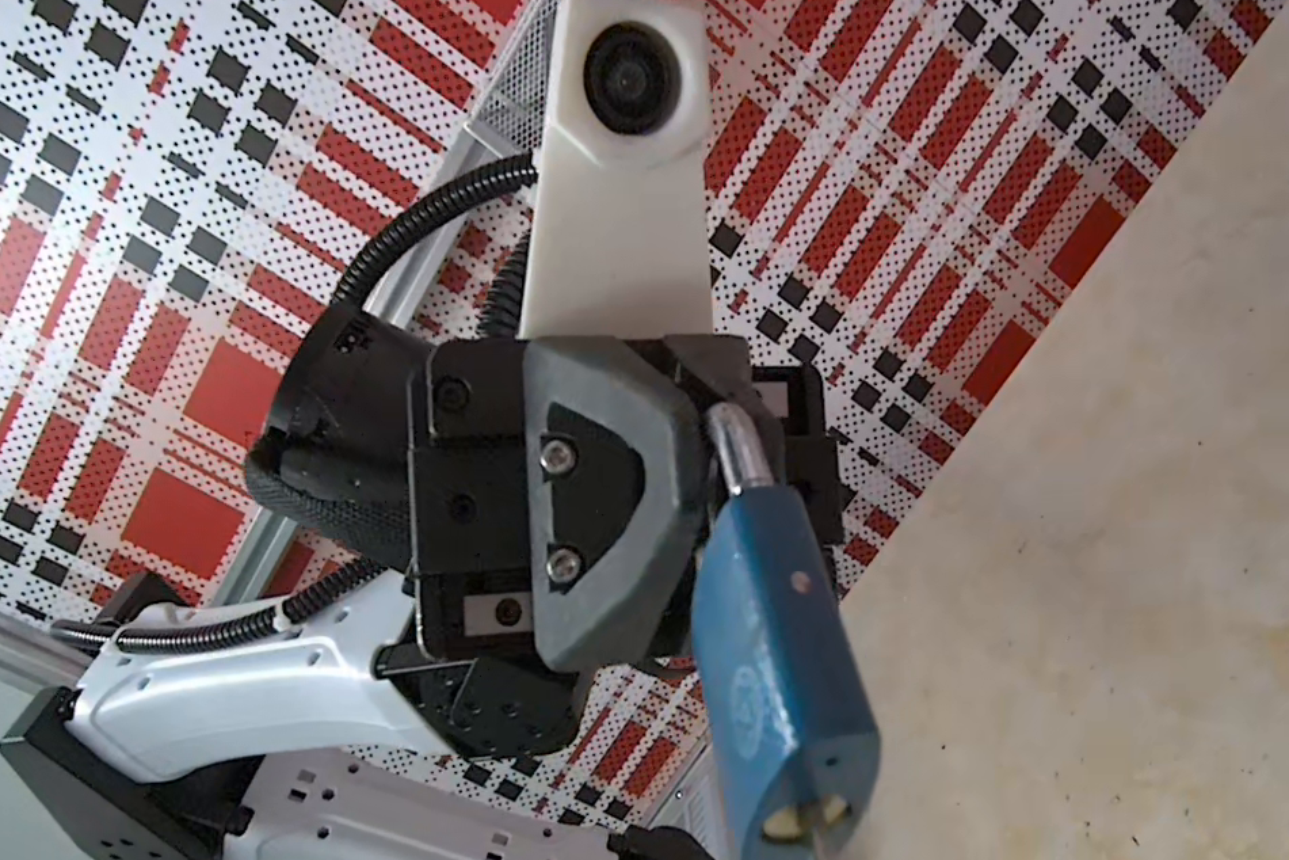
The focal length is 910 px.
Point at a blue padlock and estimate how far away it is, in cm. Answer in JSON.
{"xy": [793, 734], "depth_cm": 9.8}
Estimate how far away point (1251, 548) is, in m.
0.449
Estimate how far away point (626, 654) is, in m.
0.187
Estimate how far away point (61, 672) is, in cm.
73.8
